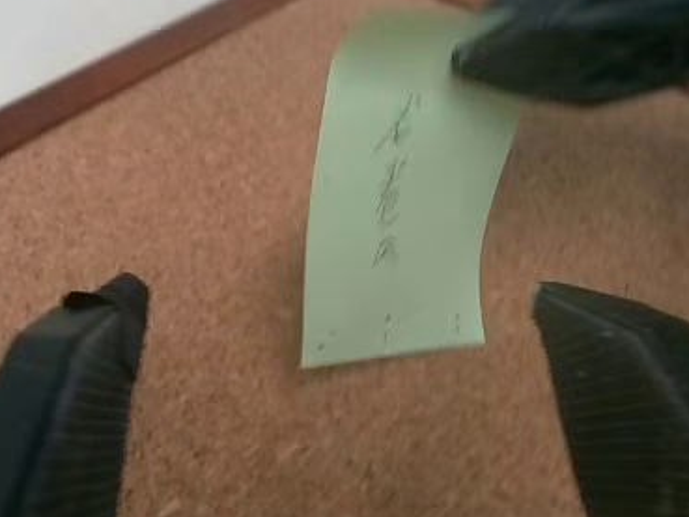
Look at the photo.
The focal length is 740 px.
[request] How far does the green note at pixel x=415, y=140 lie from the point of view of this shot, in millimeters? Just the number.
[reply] 149
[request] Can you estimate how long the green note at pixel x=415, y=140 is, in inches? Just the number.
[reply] 2.9
